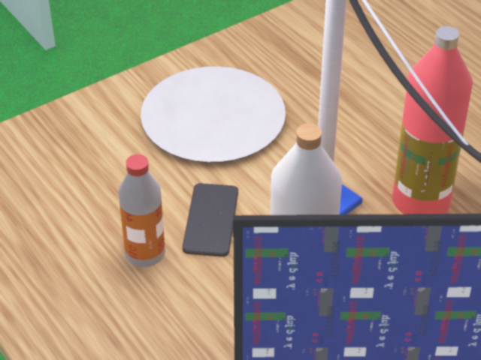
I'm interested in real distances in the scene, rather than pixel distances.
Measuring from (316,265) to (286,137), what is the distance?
723 millimetres

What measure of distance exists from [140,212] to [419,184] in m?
0.405

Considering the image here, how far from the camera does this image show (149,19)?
3.390m

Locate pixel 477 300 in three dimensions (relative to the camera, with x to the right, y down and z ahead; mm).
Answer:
(239, 121, 1144)

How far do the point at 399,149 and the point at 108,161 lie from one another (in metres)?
0.455

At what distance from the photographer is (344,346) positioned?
119.6cm

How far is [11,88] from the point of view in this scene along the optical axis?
10.382 ft

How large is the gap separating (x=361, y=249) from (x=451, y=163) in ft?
1.841

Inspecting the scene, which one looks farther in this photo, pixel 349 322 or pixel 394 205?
pixel 394 205

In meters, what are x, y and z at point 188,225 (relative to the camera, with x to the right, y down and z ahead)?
(-0.076, 0.067, 1.663)

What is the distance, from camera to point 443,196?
5.430 ft

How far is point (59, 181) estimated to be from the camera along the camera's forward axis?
1.739 m

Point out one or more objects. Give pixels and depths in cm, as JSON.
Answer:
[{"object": "plate", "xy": [213, 114], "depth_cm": 184.5}, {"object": "phone", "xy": [210, 220], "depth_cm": 167.0}]

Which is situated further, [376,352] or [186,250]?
[186,250]

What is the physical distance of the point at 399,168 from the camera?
5.412ft

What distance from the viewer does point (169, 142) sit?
1784 mm

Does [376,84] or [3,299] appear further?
[376,84]

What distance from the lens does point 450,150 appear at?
1.590 metres
